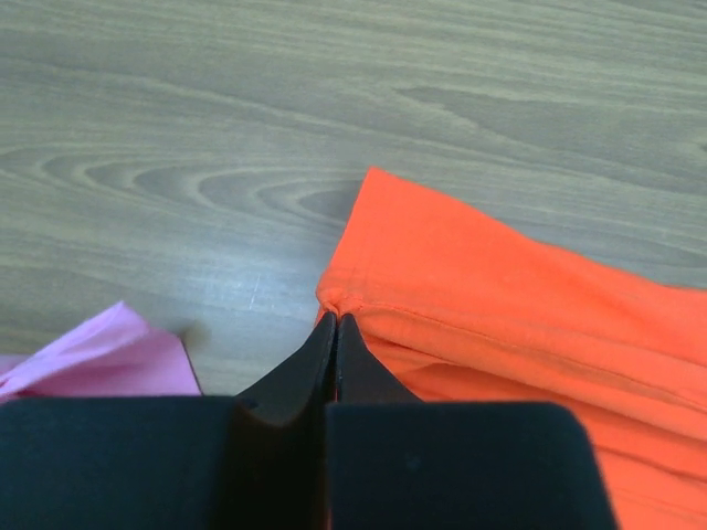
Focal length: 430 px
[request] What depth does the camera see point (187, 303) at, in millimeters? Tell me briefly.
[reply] In this image, the depth of point (187, 303) is roughly 232mm.
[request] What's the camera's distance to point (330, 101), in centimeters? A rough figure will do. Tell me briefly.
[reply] Point (330, 101) is at a depth of 25cm.
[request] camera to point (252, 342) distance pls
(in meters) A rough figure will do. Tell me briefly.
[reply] Measured from the camera, point (252, 342) is 0.23m away.
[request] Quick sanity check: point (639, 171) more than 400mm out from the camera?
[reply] no
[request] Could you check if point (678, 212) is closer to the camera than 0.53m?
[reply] yes
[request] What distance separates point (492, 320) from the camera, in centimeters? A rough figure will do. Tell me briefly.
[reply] Relative to the camera, point (492, 320) sits at a depth of 20cm.
